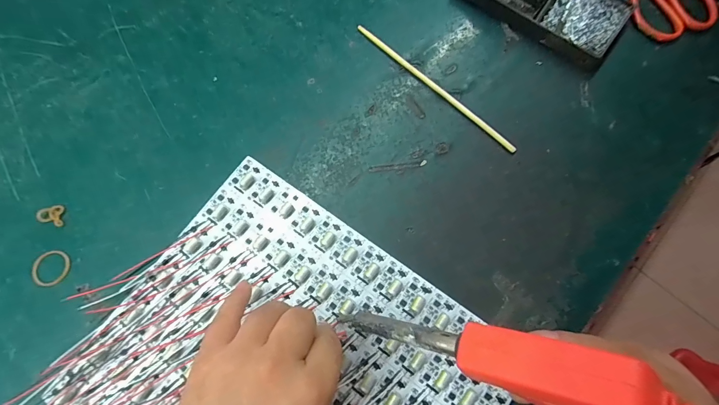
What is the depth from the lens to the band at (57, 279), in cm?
29.4
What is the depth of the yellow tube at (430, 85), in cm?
33.6
